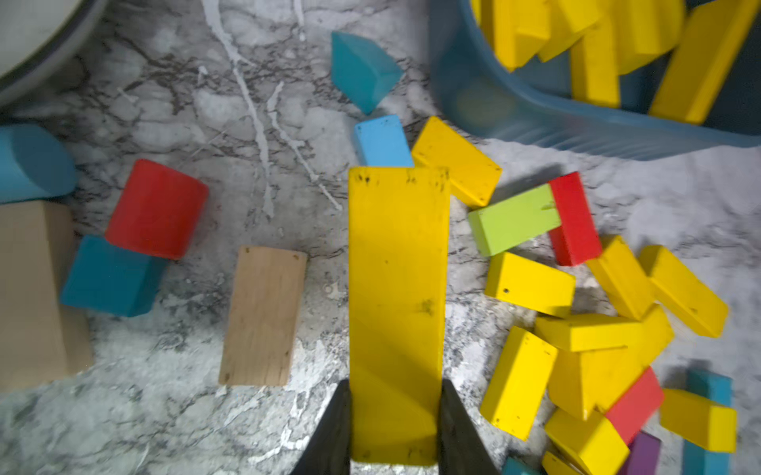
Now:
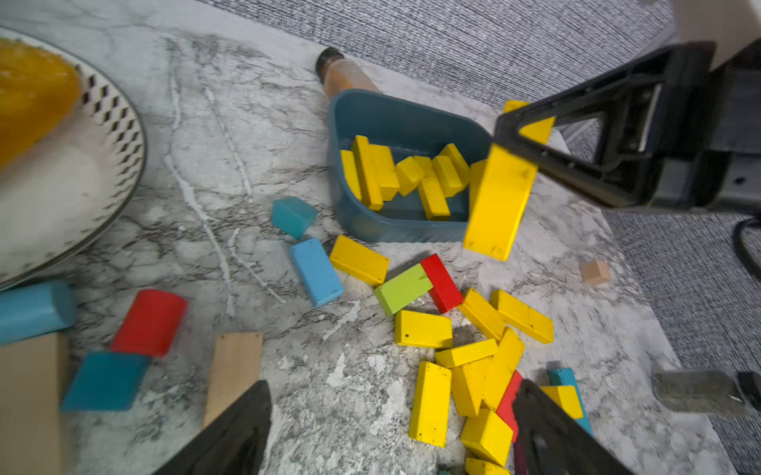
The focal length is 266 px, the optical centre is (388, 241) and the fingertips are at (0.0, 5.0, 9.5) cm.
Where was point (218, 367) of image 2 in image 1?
[241, 291]
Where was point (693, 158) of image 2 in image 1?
out of view
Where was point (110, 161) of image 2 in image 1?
out of view
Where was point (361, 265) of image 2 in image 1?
[458, 172]
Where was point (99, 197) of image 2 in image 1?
out of view
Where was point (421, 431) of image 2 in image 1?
[500, 417]
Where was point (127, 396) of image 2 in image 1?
[135, 301]
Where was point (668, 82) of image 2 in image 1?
out of view
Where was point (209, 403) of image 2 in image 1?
[229, 335]
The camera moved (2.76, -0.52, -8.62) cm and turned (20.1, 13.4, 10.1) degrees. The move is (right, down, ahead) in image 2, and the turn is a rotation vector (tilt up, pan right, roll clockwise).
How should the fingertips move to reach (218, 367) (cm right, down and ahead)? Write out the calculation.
Match in image 1: (241, 291)
Lens distortion: small
With the camera's turn undone = (241, 291) rotated by (-20.1, -13.4, -10.1) degrees = (132, 467)
Parallax in y = 467 − 367 = 100 px
Pixels from centre = 467 − 241 = 226 px
Depth = (focal length × move down − pixels from centre × move ahead) ÷ parallax = (266 × (-0.52) − 226 × (-8.62)) ÷ 100 = (-138.32 − (-1948.12)) ÷ 100 = 1809.8 ÷ 100 = 18.1 cm
Right of the camera ≈ -11.6 cm
Down from the camera ≈ 8.1 cm
From the fingertips = (right, down, depth) − fingertips = (-11.6, 8.1, 18.1) − (0.0, 5.0, 9.5) = (-11.6, 3.1, 8.6) cm
Between the fingers? no
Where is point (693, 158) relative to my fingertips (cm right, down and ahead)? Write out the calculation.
Match in image 1: out of view, so can't triangulate
Estimated depth ≈ 11.1 cm
Right of the camera ≈ 12.7 cm
Down from the camera ≈ -3.3 cm
From the fingertips = (right, down, depth) − fingertips = (12.7, -3.3, 11.1) − (0.0, 5.0, 9.5) = (12.7, -8.3, 1.6) cm
Between the fingers? no
